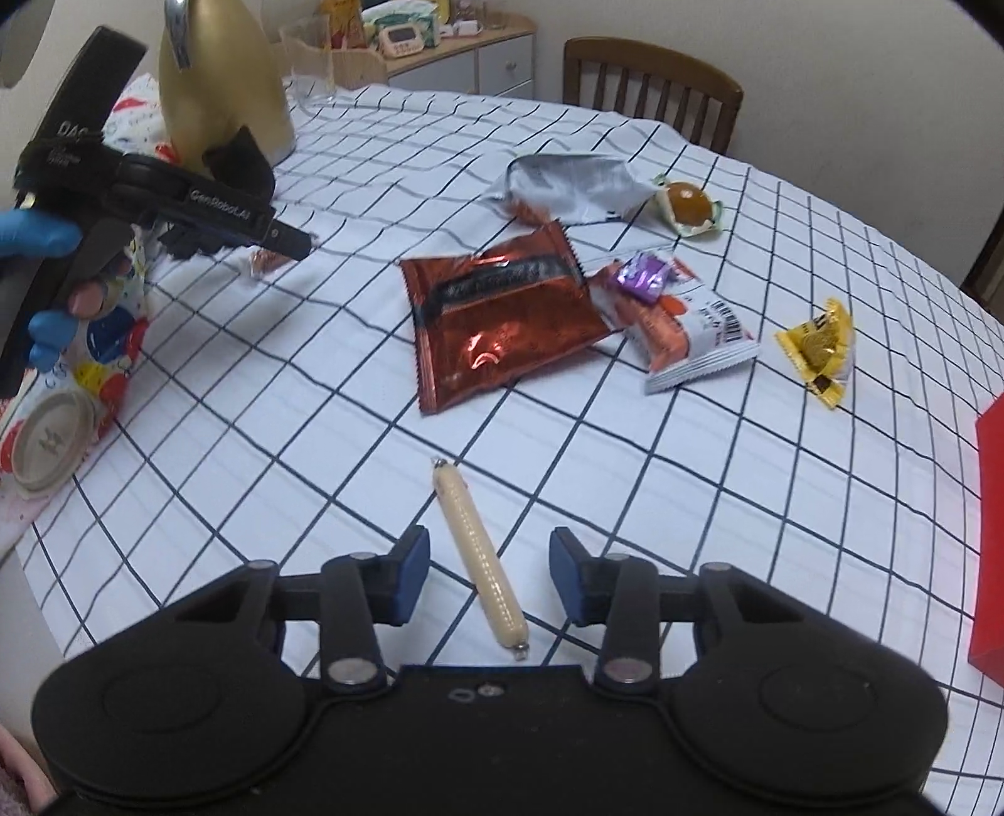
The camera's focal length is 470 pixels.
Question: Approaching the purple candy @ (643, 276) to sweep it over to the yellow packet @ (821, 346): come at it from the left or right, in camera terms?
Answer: Left

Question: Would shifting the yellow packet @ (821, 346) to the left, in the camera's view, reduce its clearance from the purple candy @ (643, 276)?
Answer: Yes

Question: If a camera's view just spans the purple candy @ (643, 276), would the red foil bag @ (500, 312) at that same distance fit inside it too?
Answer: No

